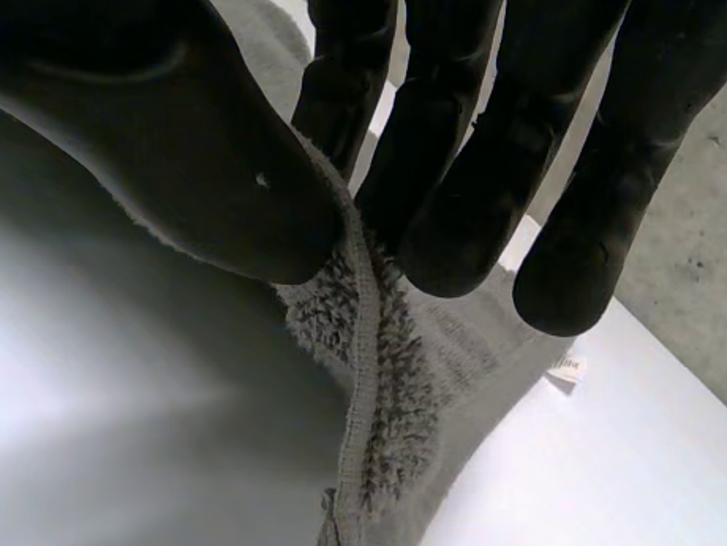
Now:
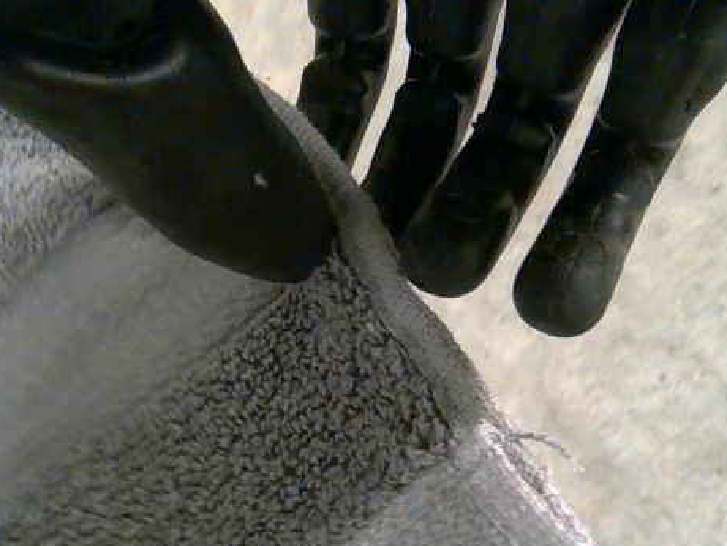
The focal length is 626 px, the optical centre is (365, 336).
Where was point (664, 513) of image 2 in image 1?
out of view
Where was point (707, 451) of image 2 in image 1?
out of view
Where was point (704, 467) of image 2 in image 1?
out of view
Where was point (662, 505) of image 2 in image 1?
out of view
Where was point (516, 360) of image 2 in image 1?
out of view
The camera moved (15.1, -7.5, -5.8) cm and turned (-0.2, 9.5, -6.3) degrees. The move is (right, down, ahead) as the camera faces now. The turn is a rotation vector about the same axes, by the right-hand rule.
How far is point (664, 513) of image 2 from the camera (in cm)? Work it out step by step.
Match in image 1: out of view, so can't triangulate
Depth: about 59.1 cm
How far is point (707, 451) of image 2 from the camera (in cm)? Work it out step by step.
Match in image 1: out of view, so can't triangulate
Depth: about 57.0 cm
